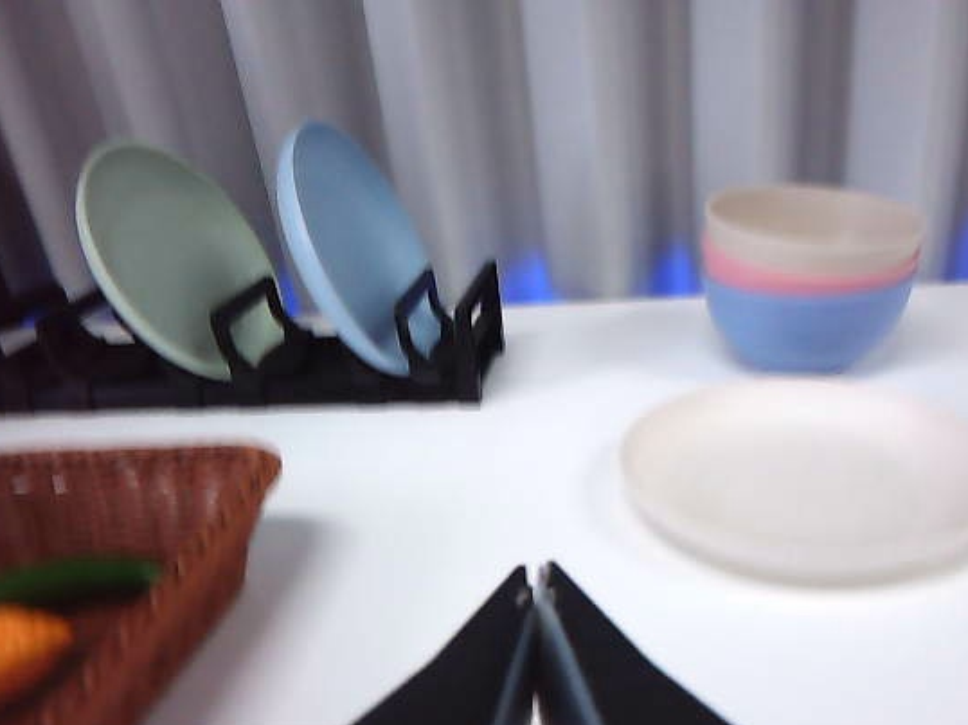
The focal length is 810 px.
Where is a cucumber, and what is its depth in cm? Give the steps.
Location: (69, 580)
Opposite edges: (51, 562), (57, 605)
Size in pixels = √((57 − 51)² + (605 − 562)²) = 43 px
Physical size ≈ 2.1 cm
Depth = focal length × physical size ÷ size in pixels = 810 × 2.1 ÷ 43 = 39.6 cm
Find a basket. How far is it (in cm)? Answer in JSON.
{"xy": [182, 508], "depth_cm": 43.1}
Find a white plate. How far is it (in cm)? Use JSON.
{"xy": [797, 481], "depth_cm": 47.4}
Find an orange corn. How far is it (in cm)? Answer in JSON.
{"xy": [6, 648], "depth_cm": 32.1}
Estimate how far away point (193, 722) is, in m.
0.348
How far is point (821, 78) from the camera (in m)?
0.738
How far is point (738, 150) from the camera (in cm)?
75.0
